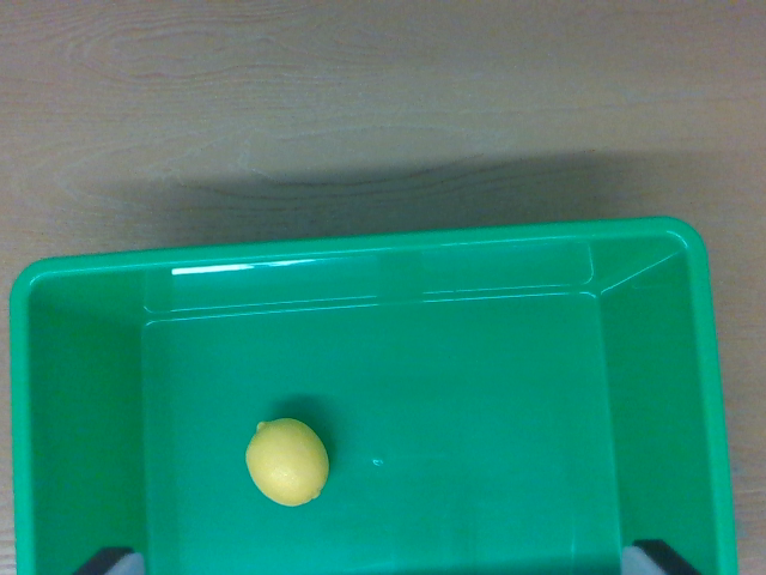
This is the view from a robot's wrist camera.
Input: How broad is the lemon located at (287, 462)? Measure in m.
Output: roughly 0.059 m
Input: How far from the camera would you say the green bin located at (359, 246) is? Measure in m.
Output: roughly 0.422 m
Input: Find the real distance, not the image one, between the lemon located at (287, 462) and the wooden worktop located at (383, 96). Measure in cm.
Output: roughly 28.2 cm
